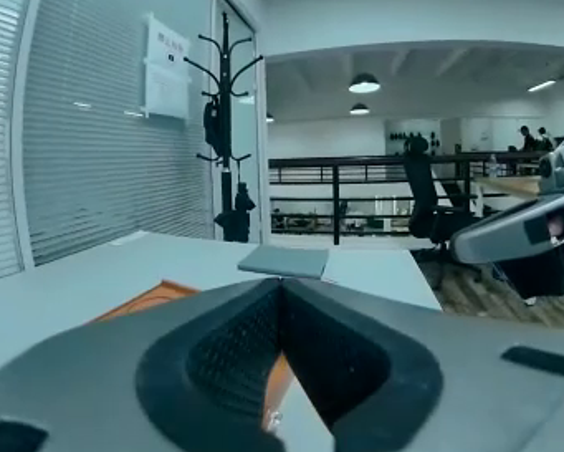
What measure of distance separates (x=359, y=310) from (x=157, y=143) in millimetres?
1209

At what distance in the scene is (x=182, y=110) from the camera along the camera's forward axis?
116.3 centimetres

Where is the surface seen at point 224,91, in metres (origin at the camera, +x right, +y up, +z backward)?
(-0.284, 0.633, -1.060)

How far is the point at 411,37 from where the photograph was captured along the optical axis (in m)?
1.857

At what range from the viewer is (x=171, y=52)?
0.988m

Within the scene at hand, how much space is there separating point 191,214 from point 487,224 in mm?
1373

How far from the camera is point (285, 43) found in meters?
2.207

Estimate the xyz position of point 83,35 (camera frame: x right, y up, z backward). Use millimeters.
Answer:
(-707, 612, -557)

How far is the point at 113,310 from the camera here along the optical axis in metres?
0.355

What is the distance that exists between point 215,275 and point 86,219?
0.532m

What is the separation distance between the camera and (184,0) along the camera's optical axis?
0.984m

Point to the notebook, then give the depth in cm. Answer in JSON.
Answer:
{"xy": [285, 262], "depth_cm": 68.9}

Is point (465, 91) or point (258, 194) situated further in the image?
point (465, 91)

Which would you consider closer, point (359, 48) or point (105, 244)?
point (105, 244)

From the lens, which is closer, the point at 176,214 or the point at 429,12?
the point at 176,214

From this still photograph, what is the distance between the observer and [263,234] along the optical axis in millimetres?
2629

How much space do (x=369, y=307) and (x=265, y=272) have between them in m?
0.583

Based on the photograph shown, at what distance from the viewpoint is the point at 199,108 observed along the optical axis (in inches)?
51.52

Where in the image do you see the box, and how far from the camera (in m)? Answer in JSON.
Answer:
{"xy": [141, 302], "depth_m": 0.391}
